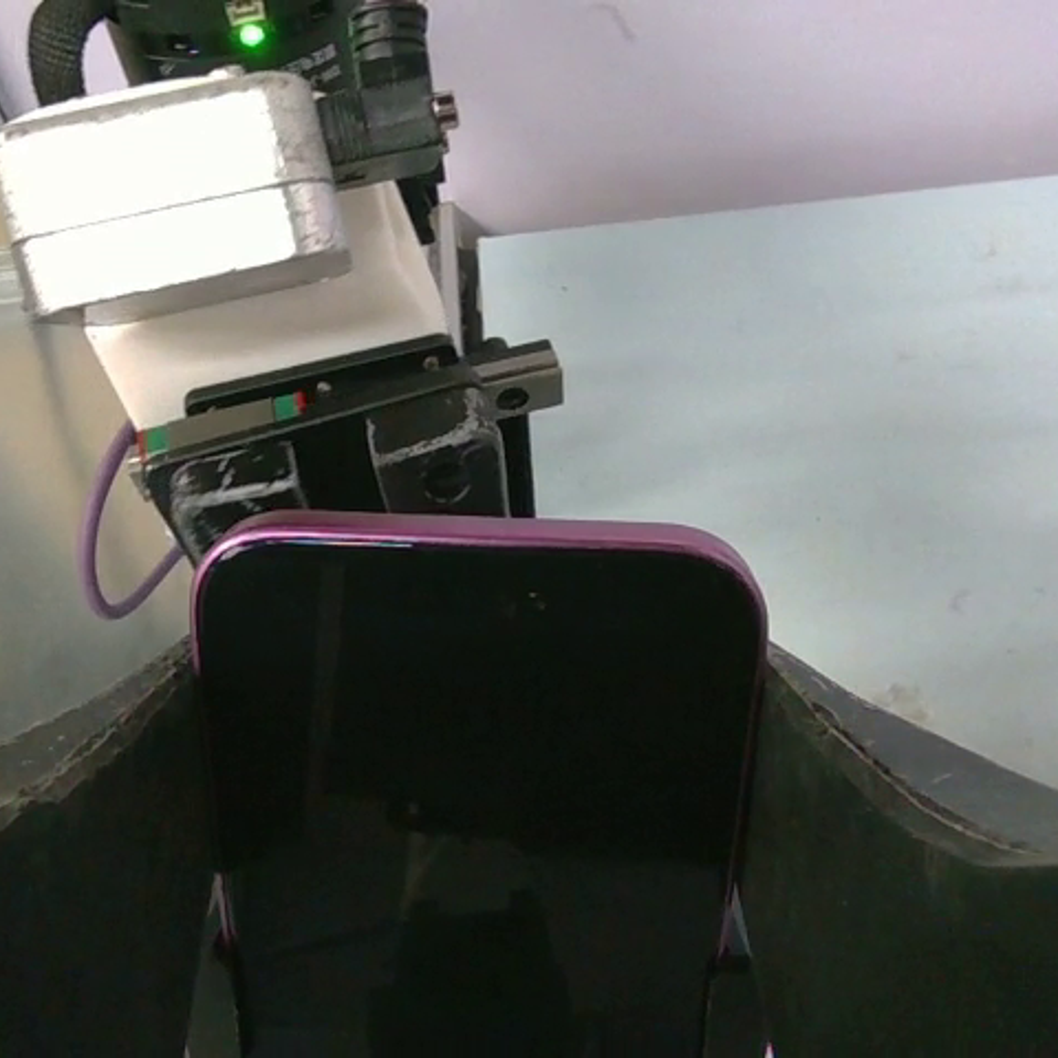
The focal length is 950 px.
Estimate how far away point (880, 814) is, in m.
0.082
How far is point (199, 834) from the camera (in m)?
0.123
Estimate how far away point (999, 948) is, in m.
0.064
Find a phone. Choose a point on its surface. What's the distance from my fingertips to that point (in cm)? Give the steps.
Where the fingertips would meet: at (472, 644), depth ~ 14.9 cm
Phone: at (479, 677), depth ~ 11.7 cm
Forward = object depth - fingertip depth = 11.7 - 14.9 = -3.2 cm
Right of the fingertips ~ 0.1 cm
Down from the fingertips ~ 0.0 cm
Distance = sqrt(forward**2 + right**2 + down**2) = sqrt((-3.2)**2 + 0.1**2 + 0.0**2) = 3.2 cm
